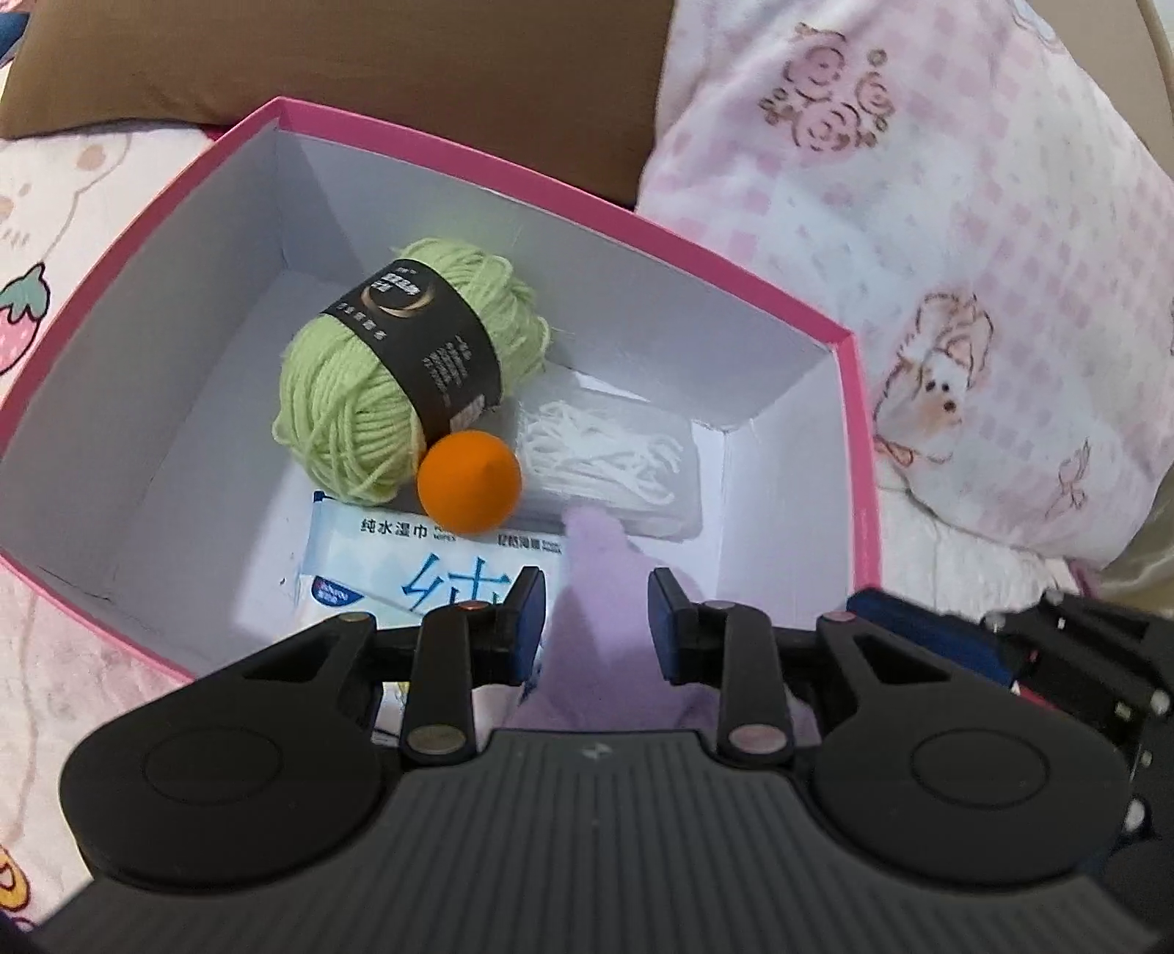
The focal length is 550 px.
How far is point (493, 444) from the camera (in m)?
0.200
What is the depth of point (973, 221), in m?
0.254
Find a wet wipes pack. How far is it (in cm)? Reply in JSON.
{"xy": [434, 573], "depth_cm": 20.5}
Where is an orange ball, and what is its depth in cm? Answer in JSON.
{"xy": [469, 481], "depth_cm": 19.3}
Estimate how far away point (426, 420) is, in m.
0.193
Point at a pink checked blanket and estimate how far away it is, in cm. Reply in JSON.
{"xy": [954, 257], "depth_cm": 25.4}
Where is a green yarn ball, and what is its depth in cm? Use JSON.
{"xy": [412, 382], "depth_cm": 18.6}
